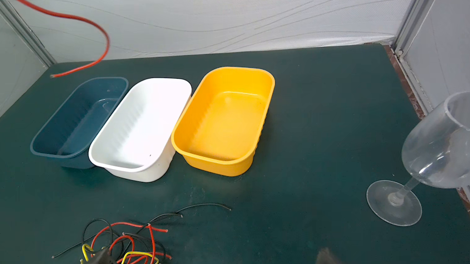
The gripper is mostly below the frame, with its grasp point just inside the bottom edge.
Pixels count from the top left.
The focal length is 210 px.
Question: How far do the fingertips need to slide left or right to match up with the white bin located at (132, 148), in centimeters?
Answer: left by 18.3

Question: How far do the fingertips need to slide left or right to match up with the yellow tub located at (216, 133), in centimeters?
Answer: right by 1.2

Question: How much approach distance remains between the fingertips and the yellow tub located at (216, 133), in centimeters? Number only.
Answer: 35.9

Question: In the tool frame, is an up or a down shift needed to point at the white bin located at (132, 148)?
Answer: down

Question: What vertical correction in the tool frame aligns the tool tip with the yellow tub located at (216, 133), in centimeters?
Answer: down by 10.2

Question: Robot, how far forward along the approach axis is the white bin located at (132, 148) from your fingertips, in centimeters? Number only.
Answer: 36.5

